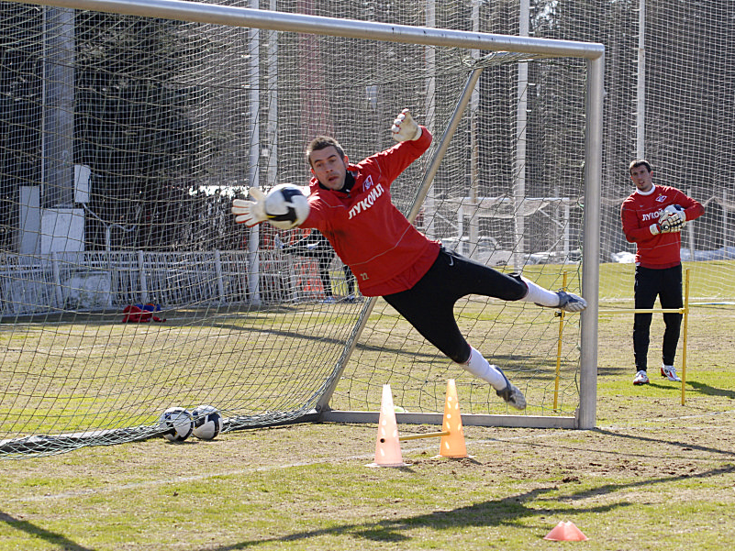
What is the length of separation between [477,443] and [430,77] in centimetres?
407

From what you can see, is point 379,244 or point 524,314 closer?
point 379,244

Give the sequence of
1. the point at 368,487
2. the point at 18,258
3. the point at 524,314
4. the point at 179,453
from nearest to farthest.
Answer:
the point at 368,487 < the point at 179,453 < the point at 18,258 < the point at 524,314

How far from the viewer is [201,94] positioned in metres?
19.1

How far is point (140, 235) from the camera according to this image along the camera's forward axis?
61.7ft

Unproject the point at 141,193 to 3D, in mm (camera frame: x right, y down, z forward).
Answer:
(-2207, -799, 18977)

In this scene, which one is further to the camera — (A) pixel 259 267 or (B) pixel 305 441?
(A) pixel 259 267

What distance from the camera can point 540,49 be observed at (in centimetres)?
1513

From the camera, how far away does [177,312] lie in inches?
973

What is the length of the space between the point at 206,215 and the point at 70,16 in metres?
3.07

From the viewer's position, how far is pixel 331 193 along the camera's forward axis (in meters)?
11.9

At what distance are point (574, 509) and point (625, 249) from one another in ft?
122

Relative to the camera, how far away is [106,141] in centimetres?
1821

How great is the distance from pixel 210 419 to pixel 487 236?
6.27 m

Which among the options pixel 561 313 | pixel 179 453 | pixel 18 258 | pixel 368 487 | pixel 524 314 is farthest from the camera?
pixel 524 314

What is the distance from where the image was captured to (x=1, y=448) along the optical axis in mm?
13733

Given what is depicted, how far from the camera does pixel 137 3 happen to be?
38.5ft

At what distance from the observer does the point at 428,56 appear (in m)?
18.0

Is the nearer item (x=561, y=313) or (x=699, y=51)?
(x=561, y=313)

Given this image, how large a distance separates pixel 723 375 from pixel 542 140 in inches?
193

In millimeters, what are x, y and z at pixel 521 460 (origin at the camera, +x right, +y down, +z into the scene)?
(1066, 1281, 13426)

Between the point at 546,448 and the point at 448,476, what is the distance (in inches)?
80.1

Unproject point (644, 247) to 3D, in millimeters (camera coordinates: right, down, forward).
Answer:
(2951, -303, 20682)
